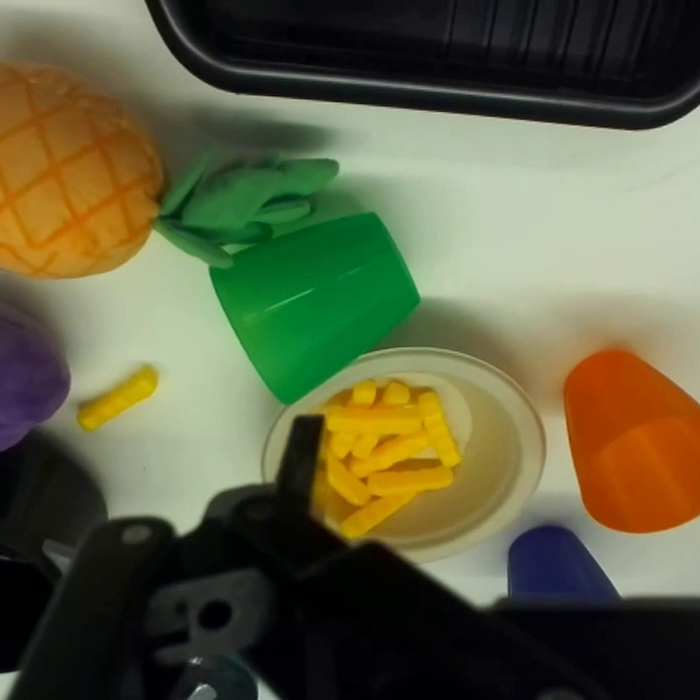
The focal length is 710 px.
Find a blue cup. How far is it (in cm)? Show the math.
Position in the image: (557, 564)
Opposite edges: (507, 563), (598, 563)
Size in the image = 598 - 507 = 91 px
Actual size ≈ 5.6 cm
Distance from the camera = focal length * actual size / size in the image = 710 * 5.6 / 91 = 43.7 cm
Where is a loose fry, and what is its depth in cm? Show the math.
Position in the image: (119, 398)
Opposite edges: (78, 423), (157, 373)
Size in the image = sqrt((157 - 78)^2 + (423 - 373)^2) = 93 px
Actual size ≈ 5.3 cm
Distance from the camera = focal length * actual size / size in the image = 710 * 5.3 / 93 = 40.5 cm
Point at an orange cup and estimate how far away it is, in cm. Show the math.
Position in the image: (635, 448)
Opposite edges: (625, 349), (662, 531)
Size in the image = sqrt((662 - 625)^2 + (531 - 349)^2) = 186 px
Actual size ≈ 9.9 cm
Distance from the camera = focal length * actual size / size in the image = 710 * 9.9 / 186 = 37.8 cm
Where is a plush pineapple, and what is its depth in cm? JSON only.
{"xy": [33, 175], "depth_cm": 25.8}
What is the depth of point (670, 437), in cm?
36.5
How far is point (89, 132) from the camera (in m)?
0.268
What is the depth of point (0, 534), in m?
0.351
